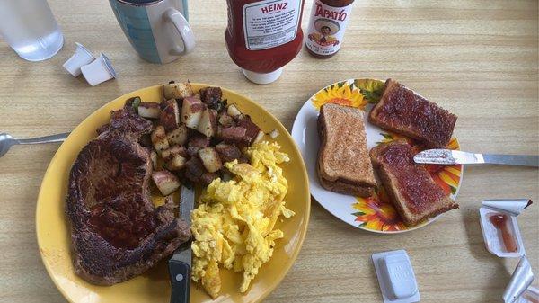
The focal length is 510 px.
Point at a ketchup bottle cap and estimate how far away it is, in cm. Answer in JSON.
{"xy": [262, 75], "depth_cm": 61.0}
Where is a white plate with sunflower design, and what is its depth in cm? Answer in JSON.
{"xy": [380, 201], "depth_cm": 54.7}
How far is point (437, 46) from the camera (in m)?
0.700
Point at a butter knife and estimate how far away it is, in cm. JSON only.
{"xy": [472, 158], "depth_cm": 57.8}
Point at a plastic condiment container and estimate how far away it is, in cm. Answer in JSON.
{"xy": [511, 226], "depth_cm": 54.6}
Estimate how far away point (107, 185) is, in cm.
50.4
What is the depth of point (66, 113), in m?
0.579
